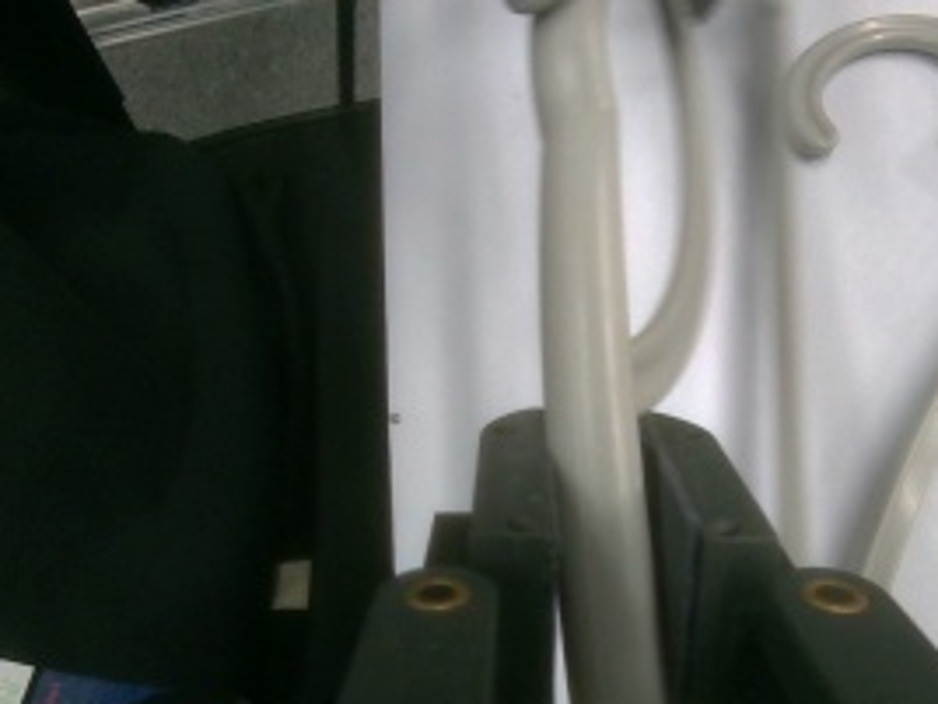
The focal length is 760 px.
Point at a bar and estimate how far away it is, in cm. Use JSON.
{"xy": [586, 352], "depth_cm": 9.8}
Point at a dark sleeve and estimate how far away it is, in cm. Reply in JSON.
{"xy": [43, 436], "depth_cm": 24.4}
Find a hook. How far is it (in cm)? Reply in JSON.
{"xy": [901, 40], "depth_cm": 22.9}
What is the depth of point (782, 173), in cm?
22.2
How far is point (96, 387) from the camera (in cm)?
25.9
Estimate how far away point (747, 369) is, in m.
0.201
